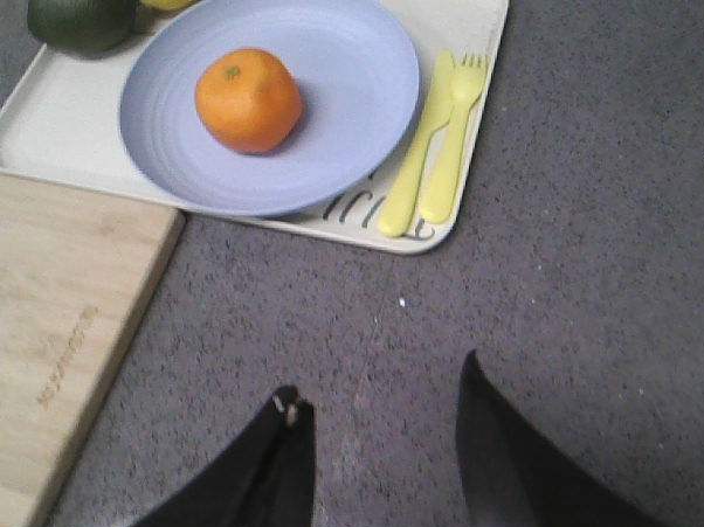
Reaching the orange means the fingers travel eighty-six millimetres left, forty-one millimetres up and two hundred ninety-nine millimetres forward.
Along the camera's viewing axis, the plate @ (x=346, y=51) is four hundred seventy millimetres out.
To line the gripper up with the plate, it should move twenty-five millimetres left and seventy millimetres up.
